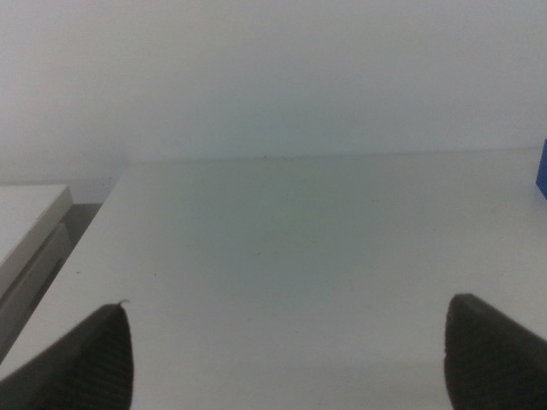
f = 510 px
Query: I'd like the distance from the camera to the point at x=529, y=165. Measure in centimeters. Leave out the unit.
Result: 57.6
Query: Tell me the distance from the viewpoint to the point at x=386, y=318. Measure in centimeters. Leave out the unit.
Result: 37.5
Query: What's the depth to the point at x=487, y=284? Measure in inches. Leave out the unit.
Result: 15.8
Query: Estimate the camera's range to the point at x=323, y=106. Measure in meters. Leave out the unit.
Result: 0.607
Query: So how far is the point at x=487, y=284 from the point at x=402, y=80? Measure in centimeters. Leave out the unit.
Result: 27.7
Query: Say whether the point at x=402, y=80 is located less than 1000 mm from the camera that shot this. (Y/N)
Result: Y.
